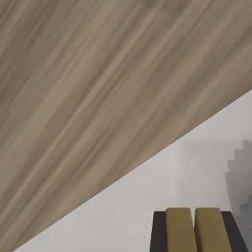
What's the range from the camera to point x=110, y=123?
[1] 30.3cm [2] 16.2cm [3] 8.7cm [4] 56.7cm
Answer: 2
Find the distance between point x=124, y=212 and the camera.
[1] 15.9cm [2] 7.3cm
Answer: 1
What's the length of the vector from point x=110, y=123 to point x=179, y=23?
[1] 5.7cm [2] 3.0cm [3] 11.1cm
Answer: 1
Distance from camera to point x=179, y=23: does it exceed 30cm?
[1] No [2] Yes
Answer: 1
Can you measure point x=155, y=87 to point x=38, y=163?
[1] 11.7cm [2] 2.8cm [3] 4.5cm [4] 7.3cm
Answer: 4
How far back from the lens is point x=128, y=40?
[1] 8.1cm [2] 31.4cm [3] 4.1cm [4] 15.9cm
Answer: 4
